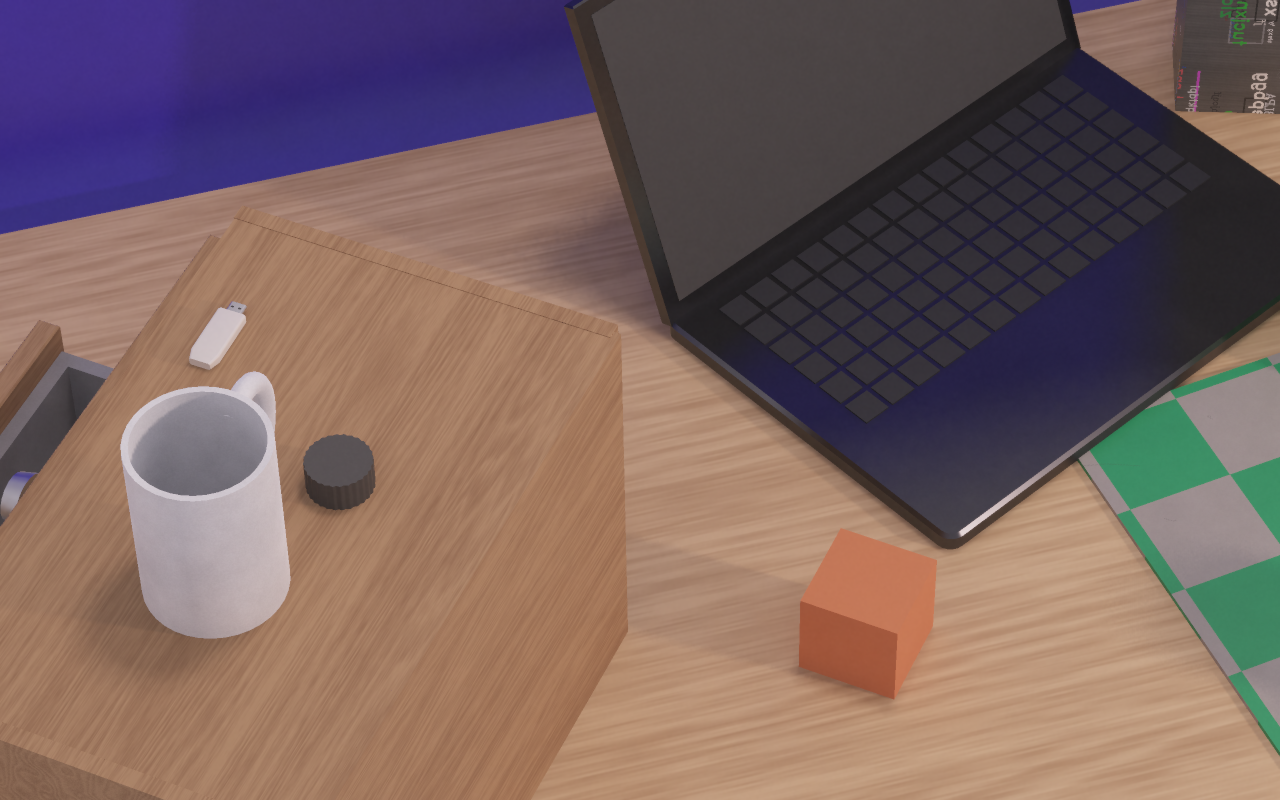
From the viewpoint of this shot, is the plug @ (218, 336) under 1 m away? Reply YES or NO.
Answer:
NO
Checking: how far is the mug @ (199, 535) from my camera right now? In m, please. Leave out the unit.
Answer:
1.80
Let me know the depth of the surface at (1159, 353). In m, please. Leave out the unit.
Answer:
2.23
Is the cube @ (867, 613) out past 1.1 m from the camera? Reply YES or NO.
Answer:
YES
